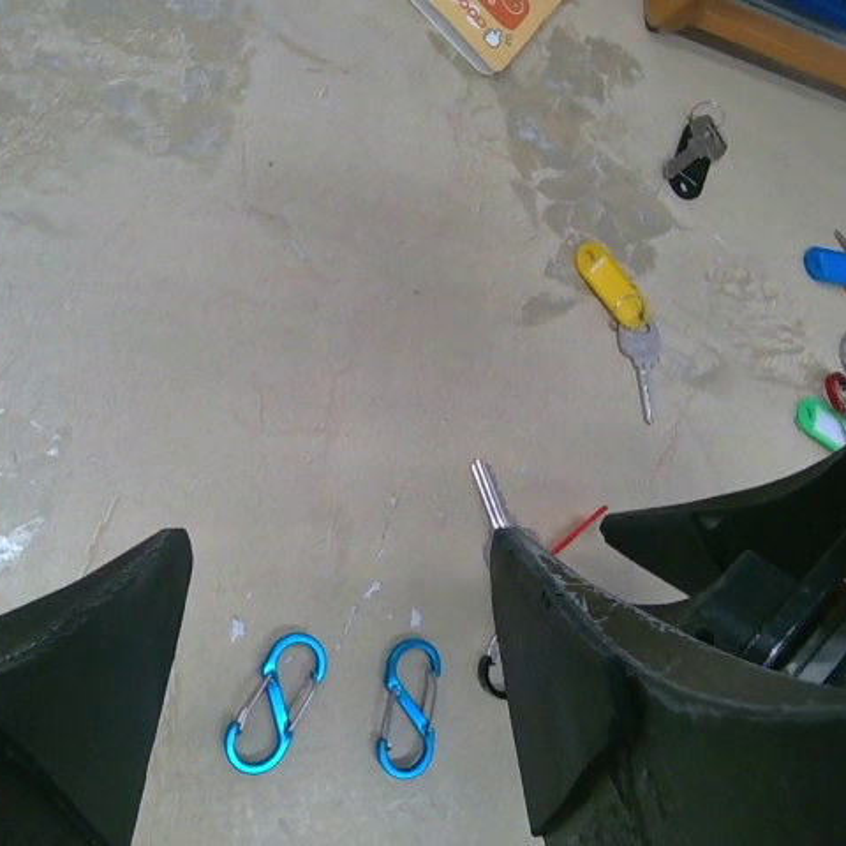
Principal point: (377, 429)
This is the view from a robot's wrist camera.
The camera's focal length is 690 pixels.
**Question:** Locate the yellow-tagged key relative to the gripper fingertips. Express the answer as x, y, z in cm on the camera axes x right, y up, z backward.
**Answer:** 11.5, 10.4, -18.2

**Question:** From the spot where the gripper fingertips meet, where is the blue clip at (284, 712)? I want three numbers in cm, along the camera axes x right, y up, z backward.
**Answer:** -2.6, -7.9, -10.1

